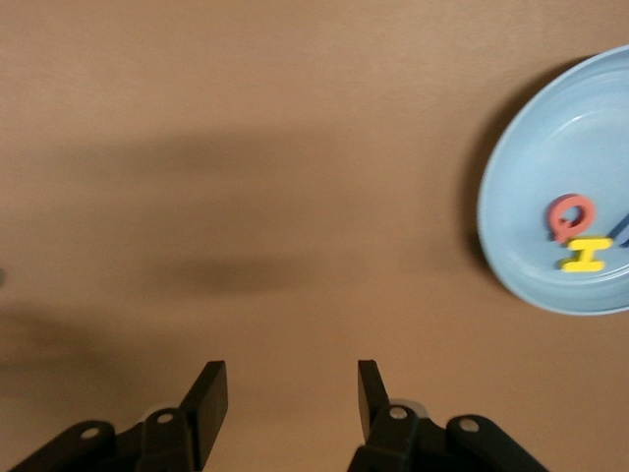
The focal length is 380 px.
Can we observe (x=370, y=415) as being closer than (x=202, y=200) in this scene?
Yes

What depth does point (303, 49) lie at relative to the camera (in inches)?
10.28

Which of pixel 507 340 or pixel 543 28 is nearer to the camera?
pixel 543 28

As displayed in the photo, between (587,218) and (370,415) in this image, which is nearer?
(370,415)

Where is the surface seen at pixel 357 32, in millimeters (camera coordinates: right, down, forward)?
(28, -139, 257)

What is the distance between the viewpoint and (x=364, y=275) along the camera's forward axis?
1.051 feet

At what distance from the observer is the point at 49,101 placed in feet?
0.900

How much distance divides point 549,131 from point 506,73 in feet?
0.175

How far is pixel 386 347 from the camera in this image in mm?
345

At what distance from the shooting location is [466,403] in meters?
0.367

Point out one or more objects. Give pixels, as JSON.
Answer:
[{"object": "dark blue letter", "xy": [620, 232]}]

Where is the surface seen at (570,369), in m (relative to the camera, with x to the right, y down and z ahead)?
(0.237, 0.123, 0.352)

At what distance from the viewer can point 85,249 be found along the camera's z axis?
315mm

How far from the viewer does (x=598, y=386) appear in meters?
0.359

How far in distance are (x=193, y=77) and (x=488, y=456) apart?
0.902ft

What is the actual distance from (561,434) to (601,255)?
19.9 centimetres

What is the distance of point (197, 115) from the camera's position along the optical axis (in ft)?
0.909

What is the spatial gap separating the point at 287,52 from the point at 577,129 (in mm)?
216
